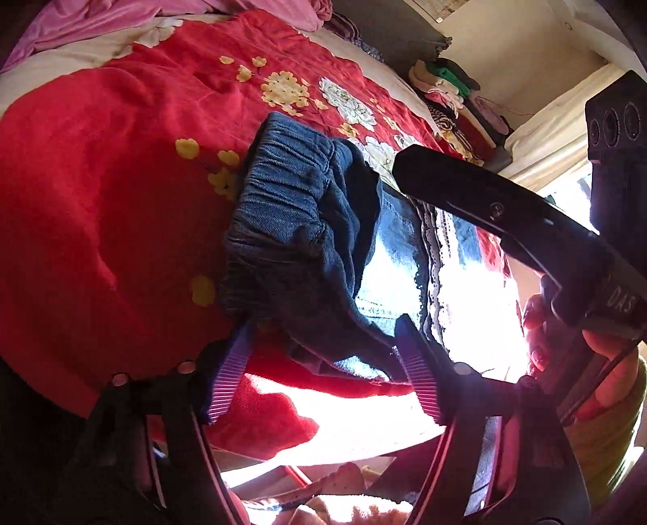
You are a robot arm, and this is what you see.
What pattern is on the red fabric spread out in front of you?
It has yellow and white flowers on it.
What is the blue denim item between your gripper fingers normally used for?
Being worn as clothing
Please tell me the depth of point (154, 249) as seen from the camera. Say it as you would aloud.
One hundred three millimetres
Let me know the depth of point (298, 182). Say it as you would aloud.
One hundred six millimetres
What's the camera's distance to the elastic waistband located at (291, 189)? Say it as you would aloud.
One hundred four millimetres
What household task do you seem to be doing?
Folding clothes
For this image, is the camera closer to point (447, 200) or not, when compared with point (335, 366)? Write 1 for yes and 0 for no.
1
